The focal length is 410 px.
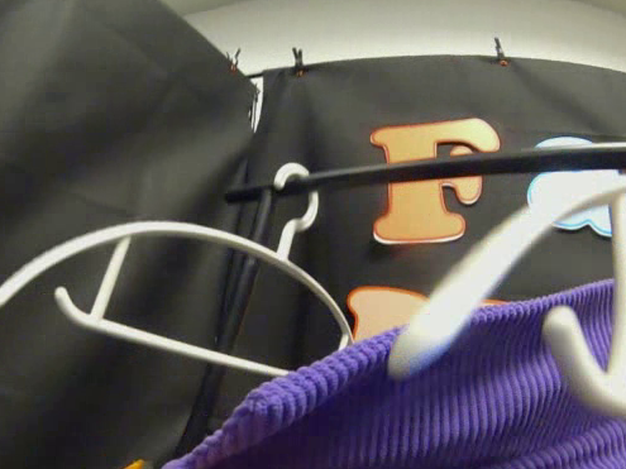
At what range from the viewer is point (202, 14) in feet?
7.641

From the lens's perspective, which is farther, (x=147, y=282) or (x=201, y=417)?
(x=147, y=282)

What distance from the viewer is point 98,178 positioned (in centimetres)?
58.7

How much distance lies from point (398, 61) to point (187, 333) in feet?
2.948

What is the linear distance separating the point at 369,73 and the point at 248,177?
452mm

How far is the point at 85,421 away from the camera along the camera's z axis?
49.4 centimetres

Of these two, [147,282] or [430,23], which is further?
[430,23]

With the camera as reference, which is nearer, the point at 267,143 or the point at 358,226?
the point at 358,226

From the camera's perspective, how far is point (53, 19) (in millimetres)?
518

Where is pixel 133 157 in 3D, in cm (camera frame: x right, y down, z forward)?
(-31.3, -16.5, 66.6)

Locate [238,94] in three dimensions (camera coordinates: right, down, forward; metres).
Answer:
(-0.176, -0.436, 1.036)

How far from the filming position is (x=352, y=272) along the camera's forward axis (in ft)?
2.559

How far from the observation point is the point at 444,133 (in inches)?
32.61

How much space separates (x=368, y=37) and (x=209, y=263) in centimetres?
170.3

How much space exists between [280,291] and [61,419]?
50.6 centimetres

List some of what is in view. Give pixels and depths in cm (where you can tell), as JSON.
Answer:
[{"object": "purple ribbed garment", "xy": [469, 430]}, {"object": "black rail", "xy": [469, 166], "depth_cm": 27.2}]

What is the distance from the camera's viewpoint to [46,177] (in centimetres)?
49.6

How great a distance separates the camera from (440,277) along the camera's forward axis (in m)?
0.712
